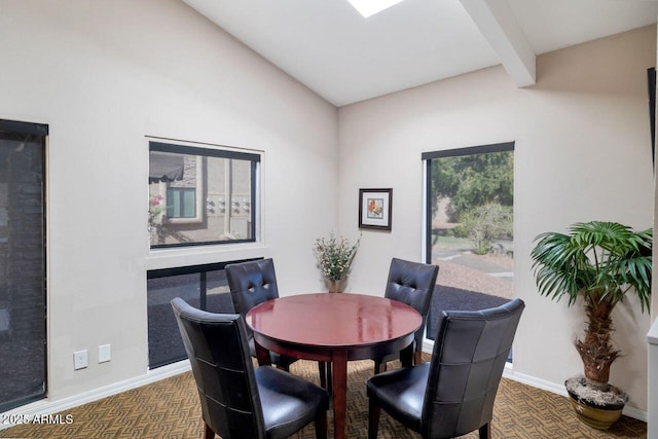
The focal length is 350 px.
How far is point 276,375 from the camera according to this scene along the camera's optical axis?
2.08 m

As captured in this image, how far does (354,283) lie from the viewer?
444 centimetres

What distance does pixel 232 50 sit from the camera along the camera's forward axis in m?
3.53

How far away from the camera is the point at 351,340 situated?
1919mm

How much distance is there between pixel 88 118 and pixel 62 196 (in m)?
0.62

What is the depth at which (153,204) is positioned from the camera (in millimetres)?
3178

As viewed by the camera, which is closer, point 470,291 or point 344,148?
point 470,291

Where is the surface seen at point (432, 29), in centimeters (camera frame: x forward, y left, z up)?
(286, -83, 153)

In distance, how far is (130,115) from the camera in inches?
114

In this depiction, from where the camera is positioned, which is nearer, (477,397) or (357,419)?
(477,397)

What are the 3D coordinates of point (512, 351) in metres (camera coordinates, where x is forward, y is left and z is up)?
(3.10, -1.60, -1.15)

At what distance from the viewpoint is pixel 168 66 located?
3.10 meters

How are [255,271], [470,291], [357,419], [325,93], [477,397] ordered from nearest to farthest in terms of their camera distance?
1. [477,397]
2. [357,419]
3. [255,271]
4. [470,291]
5. [325,93]

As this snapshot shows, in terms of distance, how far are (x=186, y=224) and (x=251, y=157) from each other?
0.95 m

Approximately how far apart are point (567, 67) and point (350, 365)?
3.08m

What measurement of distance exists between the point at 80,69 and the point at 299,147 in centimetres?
215

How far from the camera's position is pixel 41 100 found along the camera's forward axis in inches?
98.5

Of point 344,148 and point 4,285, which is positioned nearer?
point 4,285

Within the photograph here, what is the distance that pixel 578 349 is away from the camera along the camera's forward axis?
2482mm

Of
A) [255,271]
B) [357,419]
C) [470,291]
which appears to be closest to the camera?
[357,419]

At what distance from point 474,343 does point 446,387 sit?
248mm

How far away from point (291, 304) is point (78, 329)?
1.62 m

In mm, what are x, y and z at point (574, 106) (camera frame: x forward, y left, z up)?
(2709, -1873, 864)
